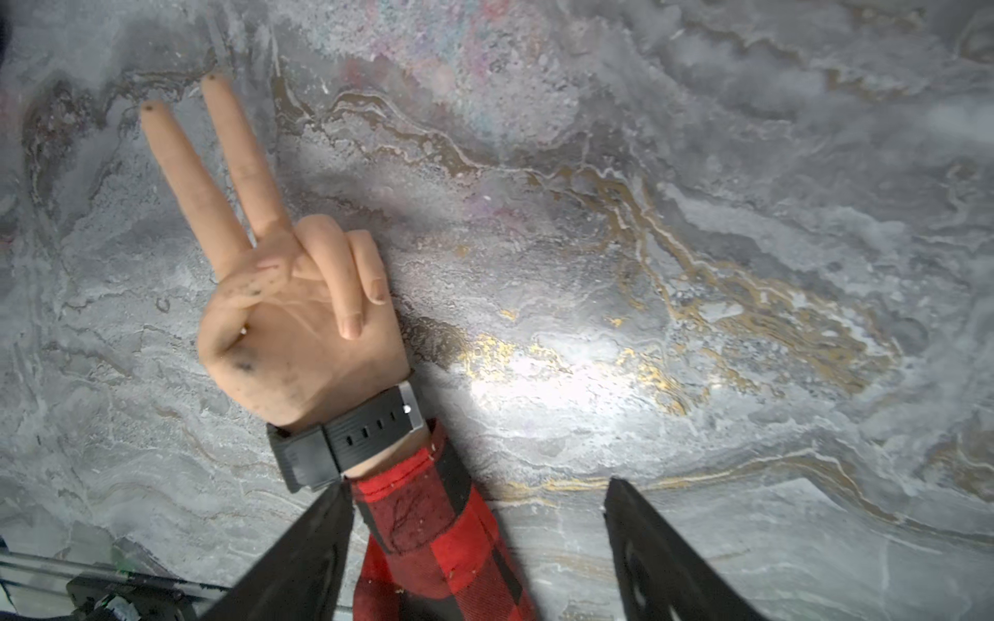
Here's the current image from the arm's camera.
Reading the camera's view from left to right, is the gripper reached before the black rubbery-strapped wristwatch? no
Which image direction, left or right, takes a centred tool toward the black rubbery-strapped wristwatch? left
